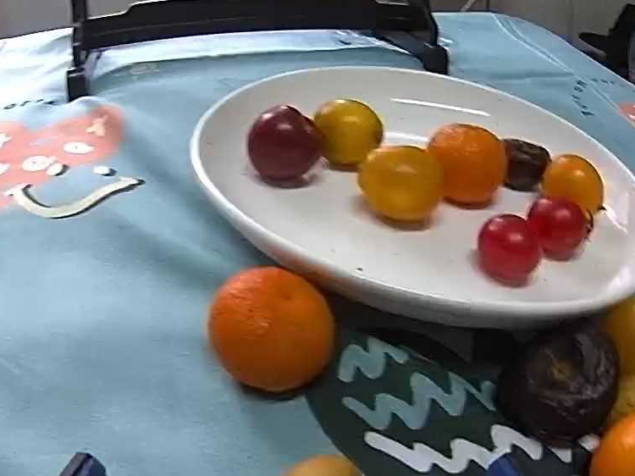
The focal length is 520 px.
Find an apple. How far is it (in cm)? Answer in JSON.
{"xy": [283, 137], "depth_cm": 25.0}
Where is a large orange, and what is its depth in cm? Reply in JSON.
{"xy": [268, 321], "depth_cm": 16.9}
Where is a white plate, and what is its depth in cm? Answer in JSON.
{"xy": [316, 229], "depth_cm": 24.3}
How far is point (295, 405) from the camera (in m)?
0.182
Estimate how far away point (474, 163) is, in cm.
24.8
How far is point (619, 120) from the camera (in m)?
0.392
